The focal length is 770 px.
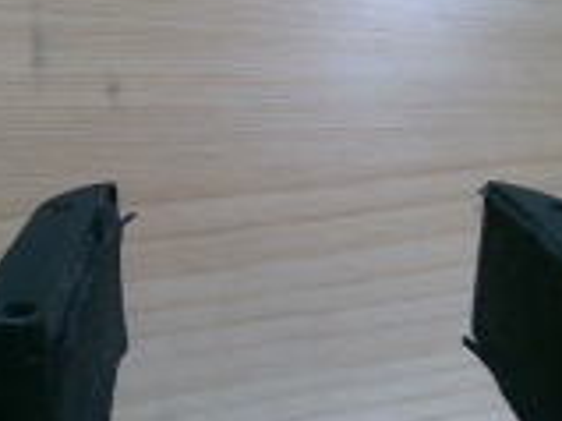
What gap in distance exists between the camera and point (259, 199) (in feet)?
0.67

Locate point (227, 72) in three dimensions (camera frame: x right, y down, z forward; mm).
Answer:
(-17, -42, 231)

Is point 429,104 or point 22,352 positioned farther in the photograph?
point 429,104

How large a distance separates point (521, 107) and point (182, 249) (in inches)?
4.96

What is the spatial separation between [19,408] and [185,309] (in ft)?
0.36

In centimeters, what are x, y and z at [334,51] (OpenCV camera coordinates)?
(1.6, -5.1, 24.8)

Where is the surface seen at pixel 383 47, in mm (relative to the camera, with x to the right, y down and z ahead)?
(33, -53, 255)

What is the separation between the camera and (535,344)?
8.9 centimetres

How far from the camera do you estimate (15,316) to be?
73 millimetres

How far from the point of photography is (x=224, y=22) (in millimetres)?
244

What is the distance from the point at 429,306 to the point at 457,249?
0.02m

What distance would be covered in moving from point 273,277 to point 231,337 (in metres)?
0.02

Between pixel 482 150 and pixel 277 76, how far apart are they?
0.07 metres

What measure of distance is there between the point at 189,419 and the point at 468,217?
99 mm

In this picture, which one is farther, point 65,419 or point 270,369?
point 270,369

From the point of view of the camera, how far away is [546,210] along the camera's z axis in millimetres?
93

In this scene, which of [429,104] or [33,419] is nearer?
[33,419]

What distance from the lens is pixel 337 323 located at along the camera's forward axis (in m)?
0.19

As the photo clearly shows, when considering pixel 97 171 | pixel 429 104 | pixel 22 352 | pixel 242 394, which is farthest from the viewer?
pixel 429 104

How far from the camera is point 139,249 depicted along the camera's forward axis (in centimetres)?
18.8

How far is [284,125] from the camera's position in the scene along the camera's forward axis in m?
0.22

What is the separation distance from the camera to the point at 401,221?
0.696 ft

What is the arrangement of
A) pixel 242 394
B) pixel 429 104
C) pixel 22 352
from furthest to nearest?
pixel 429 104
pixel 242 394
pixel 22 352
